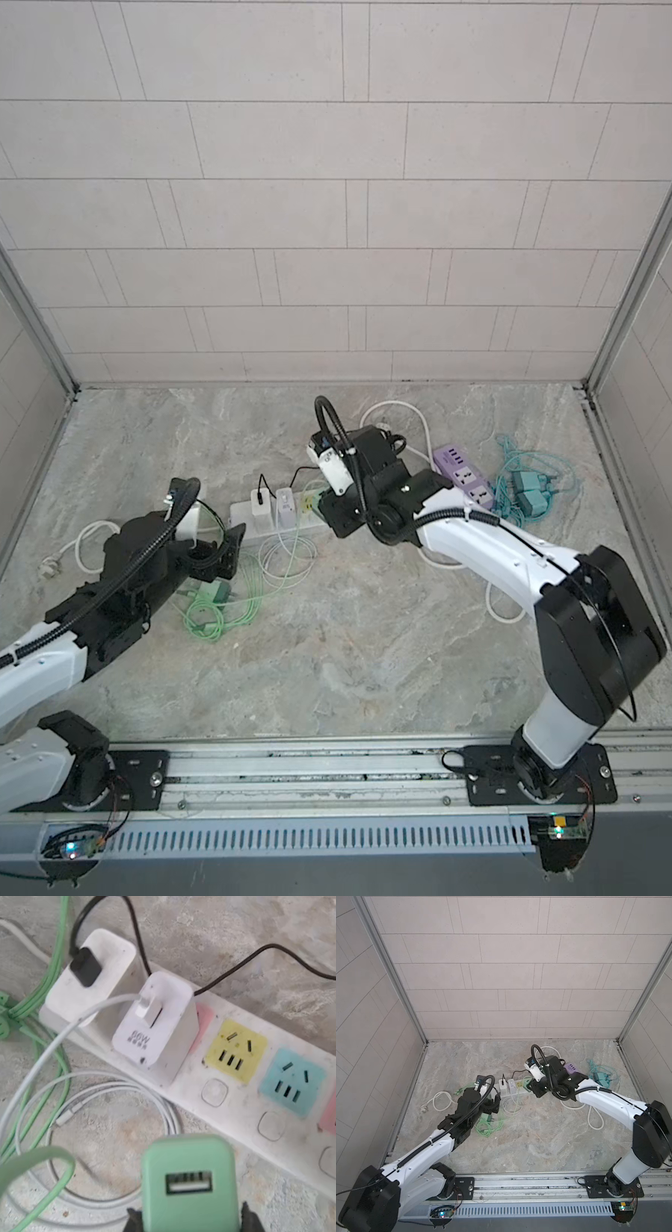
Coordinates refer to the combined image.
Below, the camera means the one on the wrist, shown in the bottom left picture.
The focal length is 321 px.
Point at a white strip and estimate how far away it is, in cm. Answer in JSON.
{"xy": [300, 1137], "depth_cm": 20.8}
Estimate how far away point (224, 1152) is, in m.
0.087
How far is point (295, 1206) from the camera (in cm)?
22.5
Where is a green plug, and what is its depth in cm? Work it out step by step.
Pixel: (186, 1187)
Edge pixels: (143, 1224), (240, 1222)
Size in the image = √((240 - 143)² + (1224 - 1222)²) = 97 px
Actual size ≈ 2.5 cm
Distance from the camera = focal length · actual size / size in the image = 321 · 2.5 / 97 = 8.3 cm
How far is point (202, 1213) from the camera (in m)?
0.082
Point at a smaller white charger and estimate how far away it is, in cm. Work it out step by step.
Pixel: (154, 1030)
Edge pixels: (138, 1065), (189, 983)
Size in the image = √((189 - 138)² + (1065 - 983)²) = 97 px
Actual size ≈ 5.2 cm
Distance from the camera = focal length · actual size / size in the image = 321 · 5.2 / 97 = 17.2 cm
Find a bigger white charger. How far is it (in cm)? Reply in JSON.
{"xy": [112, 952], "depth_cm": 18.8}
